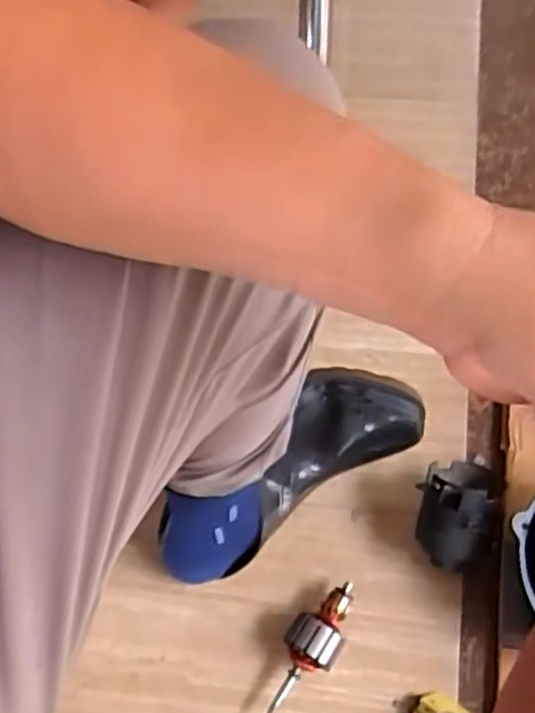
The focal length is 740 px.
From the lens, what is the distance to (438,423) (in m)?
0.76

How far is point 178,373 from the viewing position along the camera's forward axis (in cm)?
35.4

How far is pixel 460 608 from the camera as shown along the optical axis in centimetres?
65.9

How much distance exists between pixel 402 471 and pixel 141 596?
0.935ft

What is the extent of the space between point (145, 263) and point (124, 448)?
96 millimetres

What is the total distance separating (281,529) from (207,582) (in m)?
0.09

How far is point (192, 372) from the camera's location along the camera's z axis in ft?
1.18

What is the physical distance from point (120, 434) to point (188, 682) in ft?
1.31

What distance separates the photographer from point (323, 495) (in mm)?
736

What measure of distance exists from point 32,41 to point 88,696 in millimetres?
588

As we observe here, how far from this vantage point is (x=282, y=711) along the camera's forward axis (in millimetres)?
637

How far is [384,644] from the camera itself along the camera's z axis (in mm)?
657

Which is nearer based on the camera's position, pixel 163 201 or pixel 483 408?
pixel 163 201

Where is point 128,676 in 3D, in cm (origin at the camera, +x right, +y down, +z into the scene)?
(-12.8, 29.9, 66.9)

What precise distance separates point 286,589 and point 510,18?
902mm

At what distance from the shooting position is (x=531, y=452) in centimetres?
71.7

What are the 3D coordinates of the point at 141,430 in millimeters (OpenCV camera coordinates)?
(-61, 38, 363)

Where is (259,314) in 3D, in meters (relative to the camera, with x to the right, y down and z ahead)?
(-0.003, -0.018, 0.363)

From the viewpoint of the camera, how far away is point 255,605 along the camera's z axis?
686 millimetres
